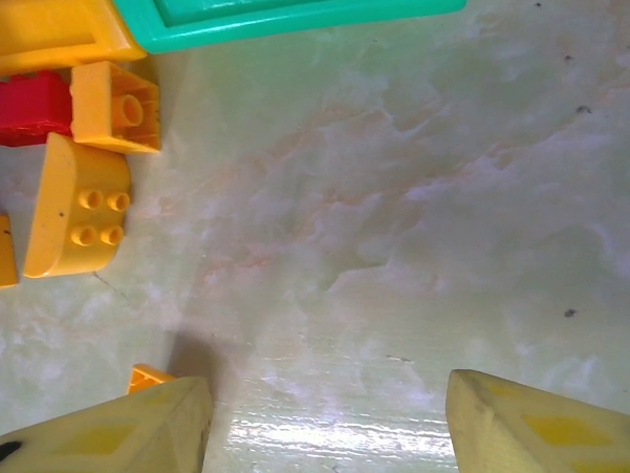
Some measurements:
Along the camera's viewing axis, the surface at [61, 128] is 180 mm out.
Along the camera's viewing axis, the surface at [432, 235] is 157 mm out.
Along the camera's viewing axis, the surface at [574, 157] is 142 mm out.
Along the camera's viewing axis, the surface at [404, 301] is 161 mm out.
